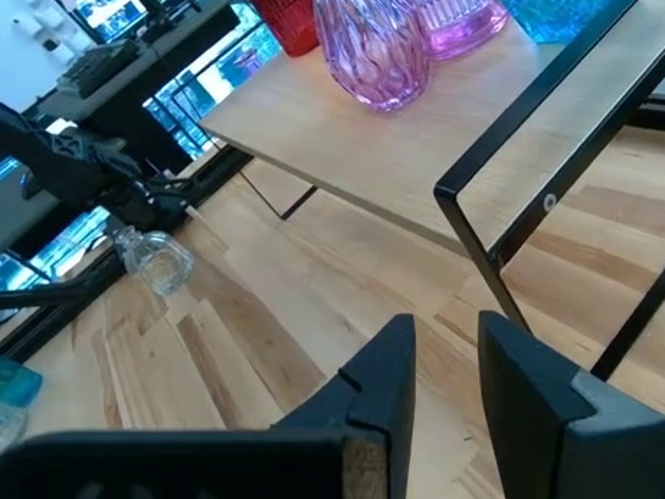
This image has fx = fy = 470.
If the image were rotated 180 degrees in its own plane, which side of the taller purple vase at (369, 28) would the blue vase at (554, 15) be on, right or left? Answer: left
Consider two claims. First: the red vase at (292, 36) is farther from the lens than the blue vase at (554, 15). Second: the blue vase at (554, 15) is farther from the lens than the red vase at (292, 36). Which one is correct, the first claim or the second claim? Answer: the first claim
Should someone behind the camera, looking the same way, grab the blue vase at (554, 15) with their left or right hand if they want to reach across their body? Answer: left
